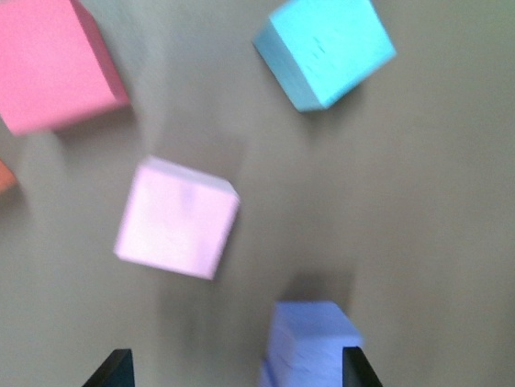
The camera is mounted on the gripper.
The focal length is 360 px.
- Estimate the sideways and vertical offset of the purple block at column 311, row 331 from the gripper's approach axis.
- Right 5.1 centimeters and down 3.9 centimeters
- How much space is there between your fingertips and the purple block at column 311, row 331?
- ~12.9 centimeters
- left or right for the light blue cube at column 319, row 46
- Right
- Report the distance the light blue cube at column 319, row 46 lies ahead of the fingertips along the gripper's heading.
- ~6.7 centimeters
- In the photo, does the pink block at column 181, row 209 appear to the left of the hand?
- Yep
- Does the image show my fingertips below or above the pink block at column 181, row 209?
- Below
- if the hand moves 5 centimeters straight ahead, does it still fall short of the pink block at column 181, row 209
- Yep
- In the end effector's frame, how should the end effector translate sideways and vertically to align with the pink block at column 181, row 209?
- Left 3.9 centimeters and up 6.1 centimeters
